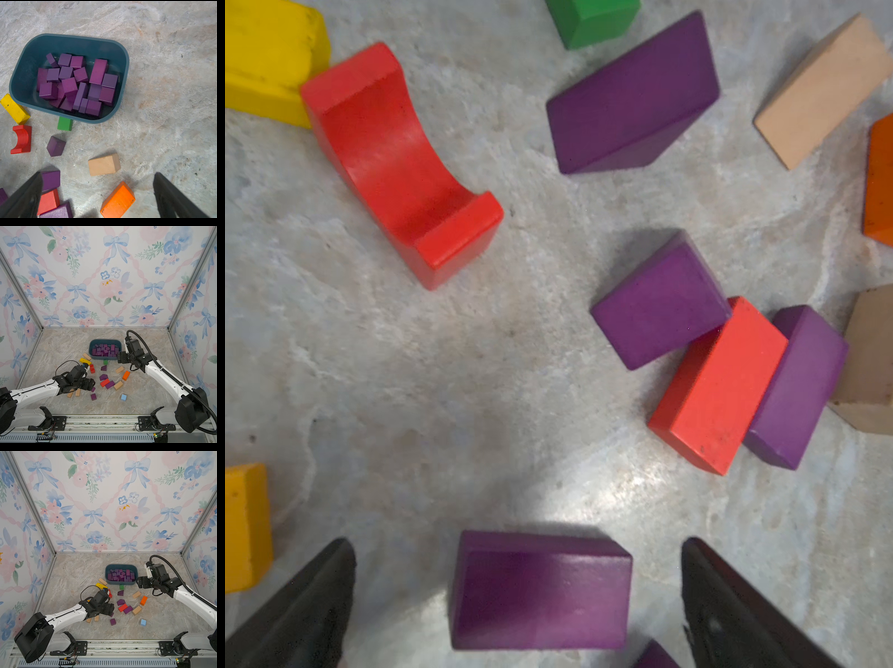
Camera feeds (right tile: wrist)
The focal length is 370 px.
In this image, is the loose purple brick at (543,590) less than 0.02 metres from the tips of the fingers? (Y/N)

N

